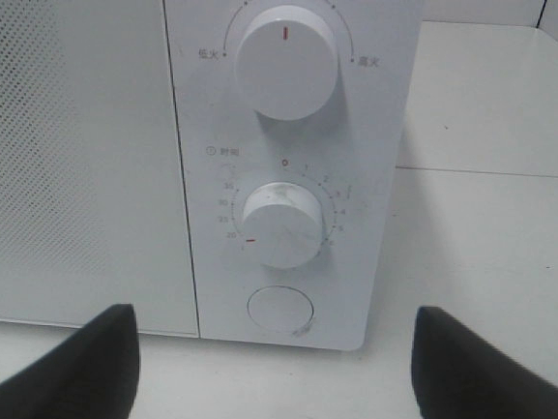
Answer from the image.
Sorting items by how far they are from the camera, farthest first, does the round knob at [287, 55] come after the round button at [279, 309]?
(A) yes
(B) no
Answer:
A
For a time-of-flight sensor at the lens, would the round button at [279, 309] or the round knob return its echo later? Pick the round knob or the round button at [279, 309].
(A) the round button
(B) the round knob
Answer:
A
